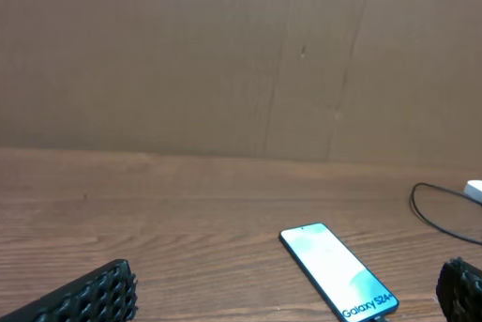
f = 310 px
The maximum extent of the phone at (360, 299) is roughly 15 centimeters.
